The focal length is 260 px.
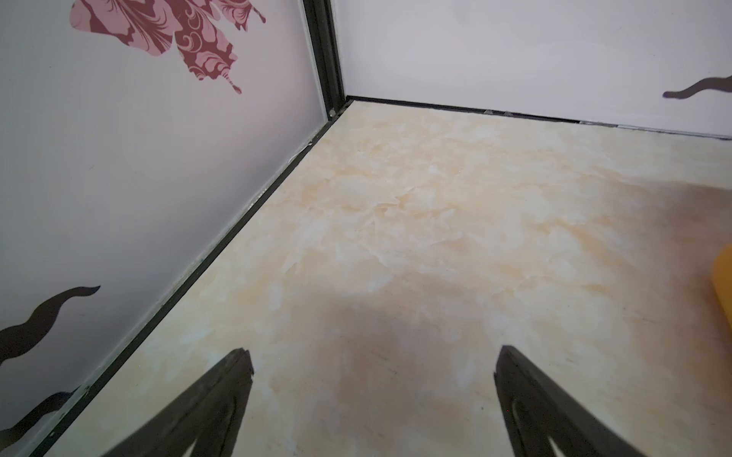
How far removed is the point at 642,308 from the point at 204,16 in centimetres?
44.7

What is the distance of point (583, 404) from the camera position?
0.497ft

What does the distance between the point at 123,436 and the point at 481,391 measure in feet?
0.744

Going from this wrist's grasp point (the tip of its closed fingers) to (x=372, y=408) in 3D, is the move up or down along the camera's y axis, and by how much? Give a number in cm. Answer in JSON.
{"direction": "down", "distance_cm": 6.0}

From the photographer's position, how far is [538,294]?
7.74 inches

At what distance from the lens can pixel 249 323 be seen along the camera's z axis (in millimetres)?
201

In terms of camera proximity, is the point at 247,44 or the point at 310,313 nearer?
the point at 310,313

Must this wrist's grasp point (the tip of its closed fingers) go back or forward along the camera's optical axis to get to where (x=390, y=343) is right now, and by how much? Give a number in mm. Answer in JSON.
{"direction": "forward", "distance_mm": 89}

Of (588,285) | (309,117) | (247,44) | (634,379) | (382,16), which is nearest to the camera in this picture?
(634,379)

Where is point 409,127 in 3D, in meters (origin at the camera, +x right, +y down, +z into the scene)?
(0.057, -0.121, 0.366)

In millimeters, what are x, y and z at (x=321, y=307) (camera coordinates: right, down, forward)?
(-39, 67, 205)

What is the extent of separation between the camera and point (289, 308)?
0.206m

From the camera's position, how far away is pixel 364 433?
0.152 metres

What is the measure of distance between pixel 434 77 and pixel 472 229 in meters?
0.271

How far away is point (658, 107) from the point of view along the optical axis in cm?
32.4

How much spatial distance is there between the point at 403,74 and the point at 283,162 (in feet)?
0.770

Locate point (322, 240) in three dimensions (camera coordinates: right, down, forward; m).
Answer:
(-0.045, 0.021, 0.248)

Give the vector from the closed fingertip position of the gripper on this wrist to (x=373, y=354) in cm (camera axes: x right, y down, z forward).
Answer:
(0.4, 3.9, 8.5)

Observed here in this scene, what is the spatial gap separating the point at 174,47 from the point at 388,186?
0.240 m

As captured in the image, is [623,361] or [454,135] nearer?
[623,361]

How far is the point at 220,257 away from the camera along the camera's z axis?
9.60 inches

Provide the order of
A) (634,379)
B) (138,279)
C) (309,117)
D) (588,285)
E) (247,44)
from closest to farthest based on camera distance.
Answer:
(634,379) < (588,285) < (138,279) < (247,44) < (309,117)

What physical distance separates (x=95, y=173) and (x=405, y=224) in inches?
10.41

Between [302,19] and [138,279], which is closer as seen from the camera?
[138,279]

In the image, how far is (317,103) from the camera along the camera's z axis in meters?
0.444

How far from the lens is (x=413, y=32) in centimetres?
37.5

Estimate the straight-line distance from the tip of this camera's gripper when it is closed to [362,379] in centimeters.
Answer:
9.1
